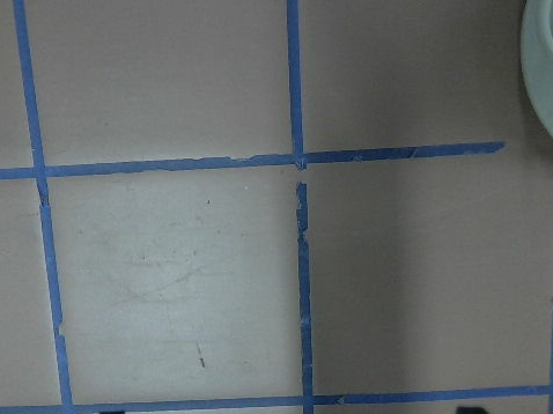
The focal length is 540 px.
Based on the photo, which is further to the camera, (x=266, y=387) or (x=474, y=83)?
(x=266, y=387)

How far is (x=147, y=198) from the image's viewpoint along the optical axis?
1.604 ft

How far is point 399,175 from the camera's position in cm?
49.4

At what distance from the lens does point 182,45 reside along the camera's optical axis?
47.0 centimetres

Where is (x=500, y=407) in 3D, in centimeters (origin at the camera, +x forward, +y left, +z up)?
(53.1, -22.0, -19.7)

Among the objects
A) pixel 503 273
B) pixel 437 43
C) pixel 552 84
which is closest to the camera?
pixel 552 84

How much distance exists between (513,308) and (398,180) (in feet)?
0.55

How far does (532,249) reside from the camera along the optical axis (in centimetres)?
50.8

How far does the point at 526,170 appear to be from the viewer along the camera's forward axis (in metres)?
0.50

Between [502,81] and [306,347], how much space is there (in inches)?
11.80

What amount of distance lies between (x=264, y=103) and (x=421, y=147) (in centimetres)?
14.6

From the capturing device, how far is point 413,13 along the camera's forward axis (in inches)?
18.62

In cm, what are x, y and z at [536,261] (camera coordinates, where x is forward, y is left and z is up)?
(51.0, -24.1, -5.1)

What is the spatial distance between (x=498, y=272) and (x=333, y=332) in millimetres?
163

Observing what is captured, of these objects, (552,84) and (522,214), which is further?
(522,214)

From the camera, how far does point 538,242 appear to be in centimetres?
50.7

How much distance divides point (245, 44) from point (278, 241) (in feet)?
0.58

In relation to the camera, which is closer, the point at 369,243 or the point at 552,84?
the point at 552,84

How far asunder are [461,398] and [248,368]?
0.21 m

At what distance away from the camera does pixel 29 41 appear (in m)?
0.47

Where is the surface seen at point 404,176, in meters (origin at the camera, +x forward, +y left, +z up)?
(0.494, -0.116, 0.028)

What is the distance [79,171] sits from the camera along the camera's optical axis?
0.48 metres

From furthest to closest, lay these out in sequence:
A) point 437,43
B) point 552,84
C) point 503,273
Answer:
point 503,273 → point 437,43 → point 552,84
